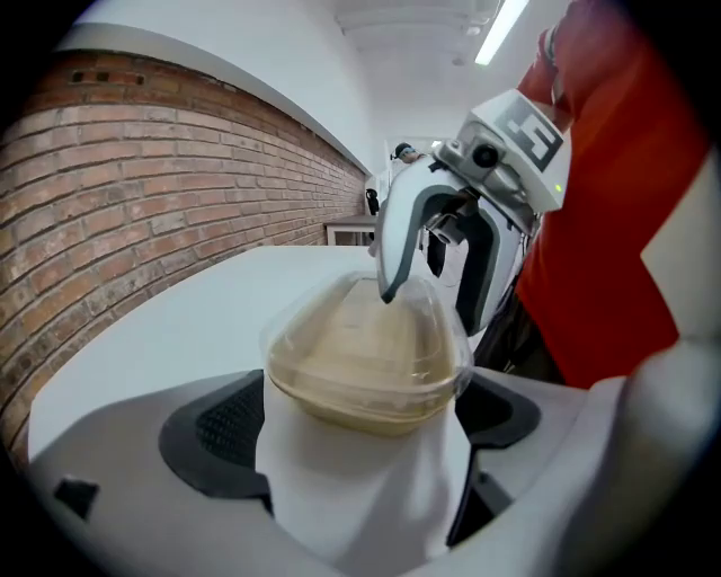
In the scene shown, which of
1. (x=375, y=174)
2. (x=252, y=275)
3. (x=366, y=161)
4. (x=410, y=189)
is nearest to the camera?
(x=410, y=189)

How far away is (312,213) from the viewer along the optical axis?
1.198 m

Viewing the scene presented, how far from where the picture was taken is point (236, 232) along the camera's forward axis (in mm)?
601

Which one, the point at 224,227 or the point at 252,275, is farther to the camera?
the point at 224,227

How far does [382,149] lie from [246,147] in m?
2.739

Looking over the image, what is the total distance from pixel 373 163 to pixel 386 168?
0.383 m

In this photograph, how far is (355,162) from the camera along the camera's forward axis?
5.873 ft

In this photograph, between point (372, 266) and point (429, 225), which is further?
point (372, 266)

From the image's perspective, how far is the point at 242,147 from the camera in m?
0.518

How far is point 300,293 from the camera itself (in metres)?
0.290

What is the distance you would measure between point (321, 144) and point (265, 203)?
87.2cm

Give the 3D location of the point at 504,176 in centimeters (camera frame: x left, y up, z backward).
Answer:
(-12.5, 9.9, -10.5)

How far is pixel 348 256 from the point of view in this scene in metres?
0.469

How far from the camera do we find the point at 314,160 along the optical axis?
3.606 feet

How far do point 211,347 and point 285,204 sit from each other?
0.955 m

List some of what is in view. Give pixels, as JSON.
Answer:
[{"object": "brick wall", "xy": [136, 203]}]

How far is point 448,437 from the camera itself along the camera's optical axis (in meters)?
0.094

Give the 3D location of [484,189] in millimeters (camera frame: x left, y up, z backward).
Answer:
(-109, 87, -117)
